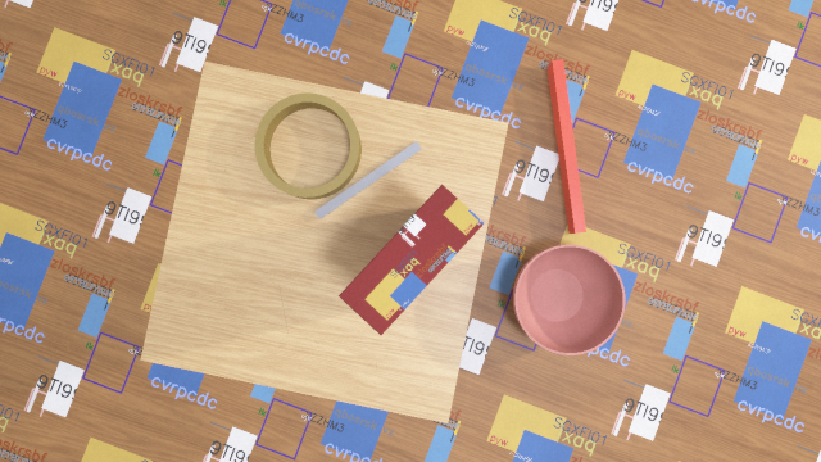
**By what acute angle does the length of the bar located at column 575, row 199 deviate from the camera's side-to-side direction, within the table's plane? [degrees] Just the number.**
83

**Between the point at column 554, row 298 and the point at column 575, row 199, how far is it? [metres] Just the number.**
0.091

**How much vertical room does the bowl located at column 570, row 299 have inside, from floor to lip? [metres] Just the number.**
0.043

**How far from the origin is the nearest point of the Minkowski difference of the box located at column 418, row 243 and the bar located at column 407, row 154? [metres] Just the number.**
0.047

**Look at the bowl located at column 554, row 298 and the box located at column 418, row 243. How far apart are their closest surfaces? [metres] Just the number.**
0.061

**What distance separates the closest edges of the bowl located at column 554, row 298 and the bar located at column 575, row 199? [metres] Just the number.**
0.014

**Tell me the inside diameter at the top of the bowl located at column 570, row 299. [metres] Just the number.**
0.088

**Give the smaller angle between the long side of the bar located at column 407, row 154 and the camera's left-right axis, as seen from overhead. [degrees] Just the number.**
35

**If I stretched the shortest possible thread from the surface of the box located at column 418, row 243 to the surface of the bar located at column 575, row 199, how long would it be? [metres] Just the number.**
0.100

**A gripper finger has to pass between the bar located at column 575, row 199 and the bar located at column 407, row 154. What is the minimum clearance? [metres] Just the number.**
0.124

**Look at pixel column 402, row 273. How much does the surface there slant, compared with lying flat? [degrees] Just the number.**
0

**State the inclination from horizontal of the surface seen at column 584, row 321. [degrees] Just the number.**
46

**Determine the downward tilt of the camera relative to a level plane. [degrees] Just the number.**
89

